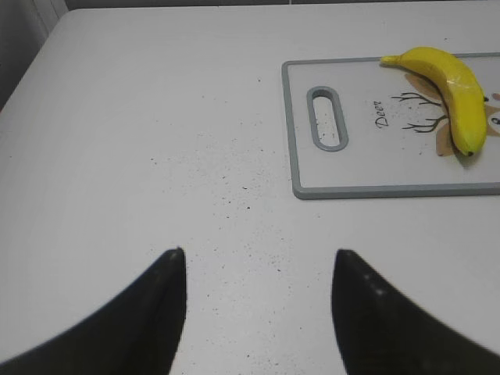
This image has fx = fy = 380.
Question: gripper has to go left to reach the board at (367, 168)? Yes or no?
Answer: No

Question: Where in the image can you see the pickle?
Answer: No pickle in view, so I can't say.

